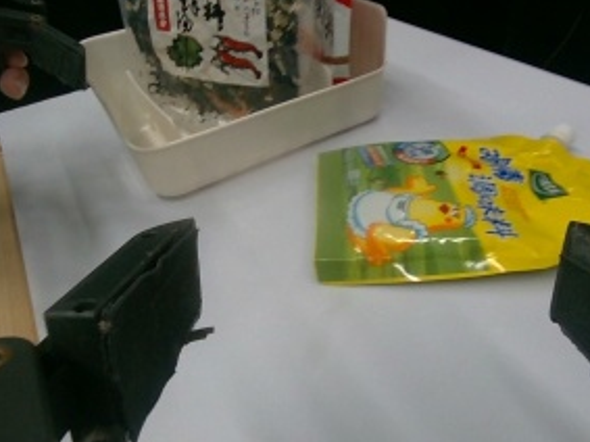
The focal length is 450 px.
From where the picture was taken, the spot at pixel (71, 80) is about 273 mm away.
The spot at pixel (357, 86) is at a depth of 370 mm.
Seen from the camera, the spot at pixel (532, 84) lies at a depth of 431 mm.
